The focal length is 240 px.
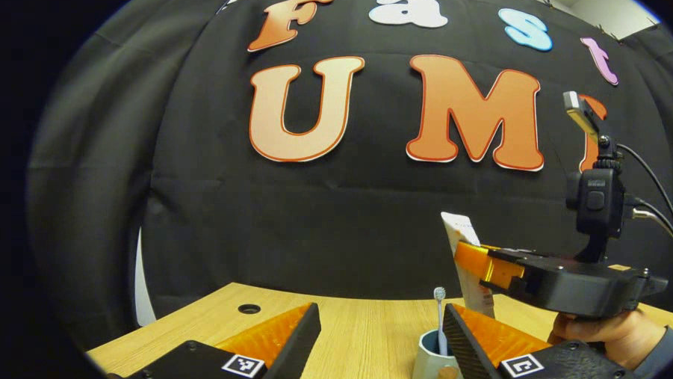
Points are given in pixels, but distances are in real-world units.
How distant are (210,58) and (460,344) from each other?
922mm

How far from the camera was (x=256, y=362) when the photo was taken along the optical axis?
66mm

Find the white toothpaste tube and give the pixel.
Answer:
(459,228)

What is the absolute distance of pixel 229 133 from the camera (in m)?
0.59

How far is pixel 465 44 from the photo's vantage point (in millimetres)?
476

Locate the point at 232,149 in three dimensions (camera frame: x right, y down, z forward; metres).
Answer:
(-0.282, -0.123, 0.593)

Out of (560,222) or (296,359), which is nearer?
(296,359)

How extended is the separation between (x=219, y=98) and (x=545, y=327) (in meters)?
1.03

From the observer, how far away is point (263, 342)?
0.288 ft

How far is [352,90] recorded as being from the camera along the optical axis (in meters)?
0.53

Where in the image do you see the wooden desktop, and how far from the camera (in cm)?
(358, 377), 24.7 cm

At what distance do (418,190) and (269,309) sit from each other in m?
0.47

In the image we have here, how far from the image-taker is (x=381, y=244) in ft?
1.78

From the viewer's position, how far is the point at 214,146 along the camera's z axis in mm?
603

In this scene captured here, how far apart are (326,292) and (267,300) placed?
15.7cm

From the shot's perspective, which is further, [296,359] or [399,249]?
[399,249]

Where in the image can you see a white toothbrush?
(440, 313)

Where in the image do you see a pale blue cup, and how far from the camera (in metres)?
(429,369), 0.196 metres

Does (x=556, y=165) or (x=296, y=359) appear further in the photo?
(x=556, y=165)

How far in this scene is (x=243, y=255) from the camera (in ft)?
2.00

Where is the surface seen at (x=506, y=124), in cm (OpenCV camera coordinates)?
(40.9, -19.4, 46.3)
